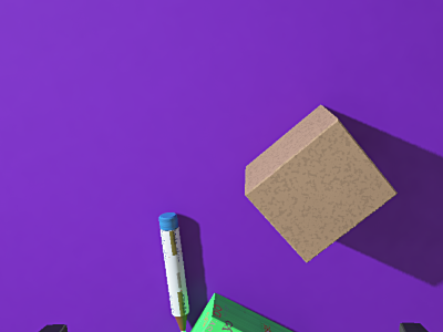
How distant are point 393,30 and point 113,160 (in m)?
0.202

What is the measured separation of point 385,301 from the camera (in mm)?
330

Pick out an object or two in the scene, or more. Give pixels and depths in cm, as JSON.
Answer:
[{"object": "marker", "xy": [174, 268], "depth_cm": 31.9}, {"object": "box", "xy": [316, 184], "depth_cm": 24.7}]

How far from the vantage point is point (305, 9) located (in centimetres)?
28.2

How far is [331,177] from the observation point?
0.804 feet

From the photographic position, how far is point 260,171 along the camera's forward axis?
26.6 centimetres

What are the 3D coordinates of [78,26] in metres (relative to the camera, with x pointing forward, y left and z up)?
(0.294, 0.088, 0.087)

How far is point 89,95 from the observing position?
305 mm

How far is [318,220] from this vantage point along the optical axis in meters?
0.252

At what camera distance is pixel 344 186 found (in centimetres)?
24.6

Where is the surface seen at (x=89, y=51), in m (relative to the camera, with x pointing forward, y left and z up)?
(0.298, 0.083, 0.072)

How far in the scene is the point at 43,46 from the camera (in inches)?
11.76
